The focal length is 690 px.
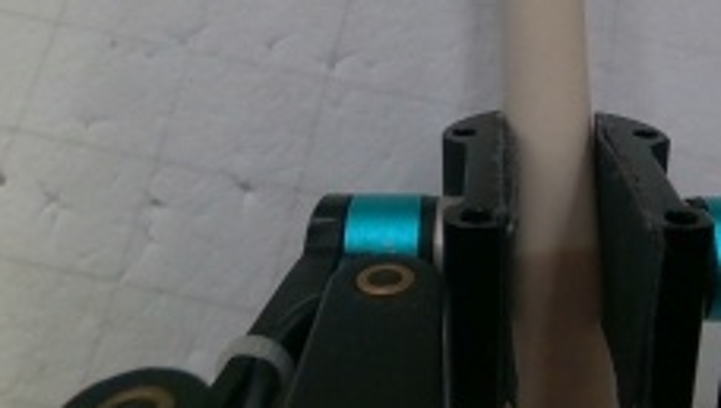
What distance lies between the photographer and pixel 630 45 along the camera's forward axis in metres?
0.113

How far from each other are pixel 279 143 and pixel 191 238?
20 millimetres

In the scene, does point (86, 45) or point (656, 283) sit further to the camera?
point (86, 45)

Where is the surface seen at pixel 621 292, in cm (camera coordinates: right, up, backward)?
(2.9, -1.0, -7.4)

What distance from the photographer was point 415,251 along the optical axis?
0.075 meters

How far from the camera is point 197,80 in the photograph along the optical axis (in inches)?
4.73

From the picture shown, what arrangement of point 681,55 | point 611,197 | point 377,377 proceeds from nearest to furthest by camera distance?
point 377,377
point 611,197
point 681,55

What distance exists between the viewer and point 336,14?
0.120m

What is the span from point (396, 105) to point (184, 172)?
3.6cm

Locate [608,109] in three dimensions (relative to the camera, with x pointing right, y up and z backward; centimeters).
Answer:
(4.2, 1.6, -11.1)

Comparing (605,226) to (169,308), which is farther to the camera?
(169,308)

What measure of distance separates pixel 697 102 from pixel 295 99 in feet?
0.226

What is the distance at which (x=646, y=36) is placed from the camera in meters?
0.113

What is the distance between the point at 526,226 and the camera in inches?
3.40

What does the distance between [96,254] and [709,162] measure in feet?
0.329

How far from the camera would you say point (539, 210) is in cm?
8.6

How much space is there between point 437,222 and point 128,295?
0.198 ft

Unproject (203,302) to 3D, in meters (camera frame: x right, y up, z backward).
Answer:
(-0.023, -0.015, -0.114)

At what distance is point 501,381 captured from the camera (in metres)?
0.073

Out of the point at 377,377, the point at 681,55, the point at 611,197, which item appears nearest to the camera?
the point at 377,377

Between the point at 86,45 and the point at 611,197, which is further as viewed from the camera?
the point at 86,45

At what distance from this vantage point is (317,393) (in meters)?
0.054
